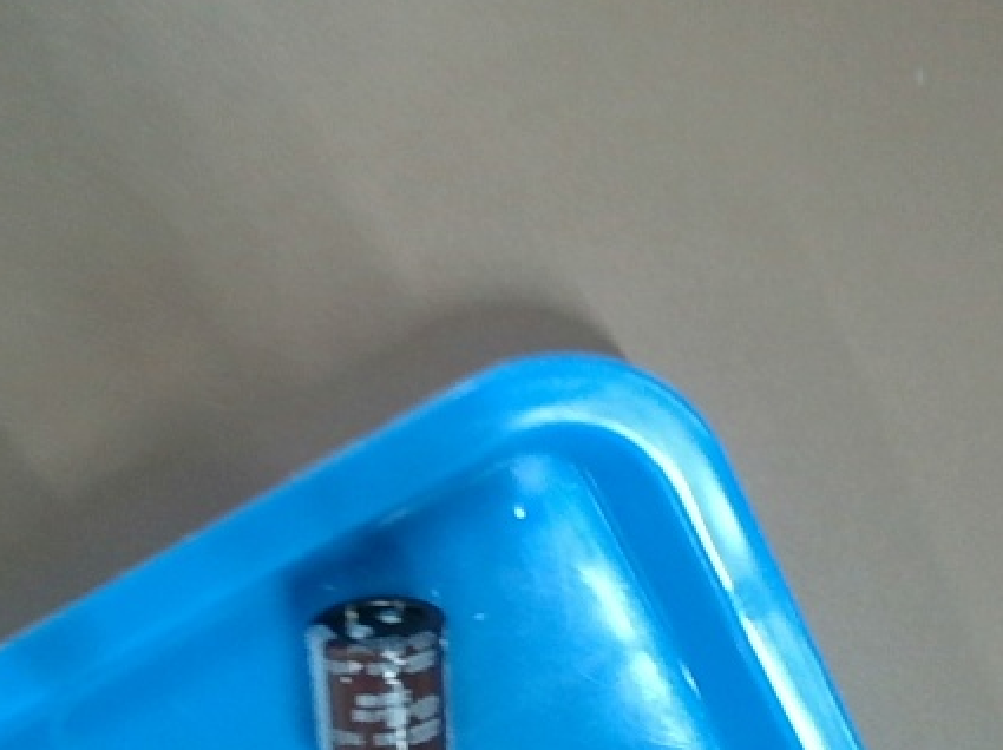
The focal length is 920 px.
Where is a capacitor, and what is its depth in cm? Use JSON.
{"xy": [383, 718], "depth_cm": 18.8}
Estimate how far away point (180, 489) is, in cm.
20.7
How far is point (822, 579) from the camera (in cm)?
22.1
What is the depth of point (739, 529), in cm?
18.3
